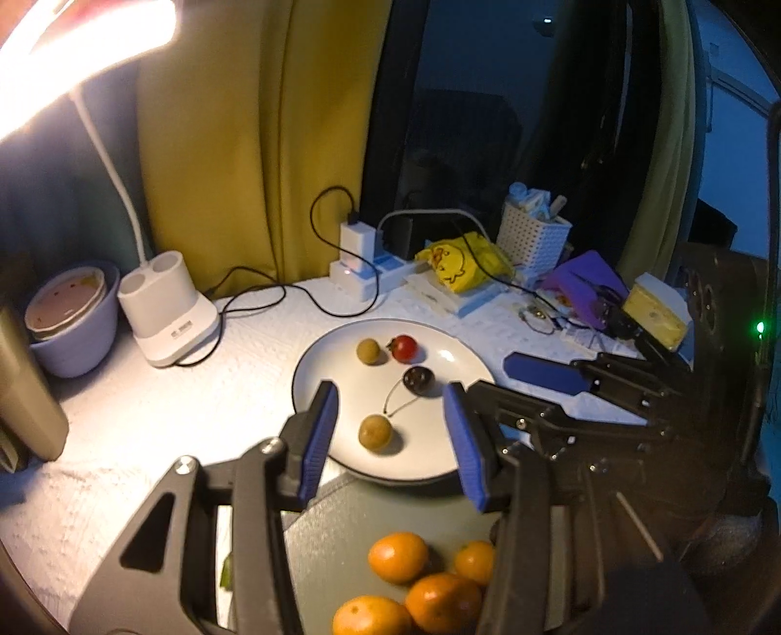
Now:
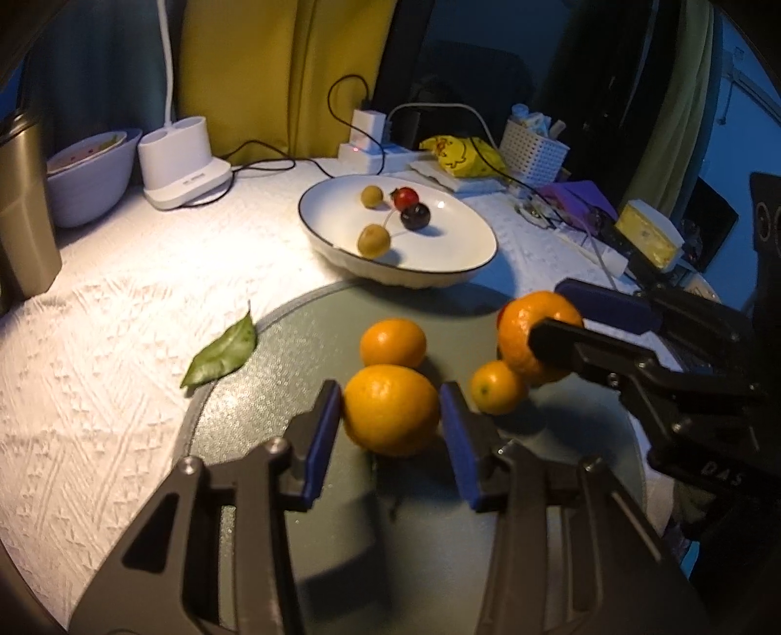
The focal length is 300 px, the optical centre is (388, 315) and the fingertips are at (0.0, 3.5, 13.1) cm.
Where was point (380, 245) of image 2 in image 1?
[382, 442]
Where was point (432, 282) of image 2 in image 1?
[435, 481]
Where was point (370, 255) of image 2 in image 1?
[373, 450]
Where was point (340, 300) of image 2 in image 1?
[348, 498]
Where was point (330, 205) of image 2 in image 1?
[325, 372]
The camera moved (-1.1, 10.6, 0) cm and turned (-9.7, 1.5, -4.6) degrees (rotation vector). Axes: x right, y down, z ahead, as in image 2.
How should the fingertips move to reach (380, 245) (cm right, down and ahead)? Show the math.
Same point in image 1: (382, 442)
Lens distortion: small
Corrected for the turn = (382, 442) rotated by (9.7, -1.5, 4.6) degrees = (367, 385)
Shift in y = 385 - 245 = 140 px
Pixels from centre = 385 - 315 = 70 px
Depth = (focal length · move down - pixels from centre · move ahead) / shift = (300 · 10.6 - 70 · 0) / 140 = (3180 - 0) / 140 = 3180 / 140 = 22.7 cm
Right of the camera = (x - centre x) · depth / focal length = (380 - 388) · 22.7 / 300 = -0.6 cm
Down from the camera = (y - centre y) · depth / focal length = (245 - 315) · 22.7 / 300 = -5.3 cm
Offset = (right, down, depth) - fingertips = (-0.6, -5.3, 22.7) - (0.0, 3.5, 13.1) = (-0.6, -8.8, 9.6) cm
Between the fingers? no
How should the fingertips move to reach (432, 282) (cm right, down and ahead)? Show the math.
Same point in image 1: (435, 481)
Lens distortion: too large to triangulate
Depth ≈ 20.0 cm
Right of the camera = (x - centre x) · depth / focal length = (432 - 388) · 20.0 / 300 = 2.9 cm
Down from the camera = (y - centre y) · depth / focal length = (282 - 315) · 20.0 / 300 = -2.2 cm
Offset = (right, down, depth) - fingertips = (2.9, -2.2, 20.0) - (0.0, 3.5, 13.1) = (2.9, -5.7, 6.9) cm
Between the fingers? no
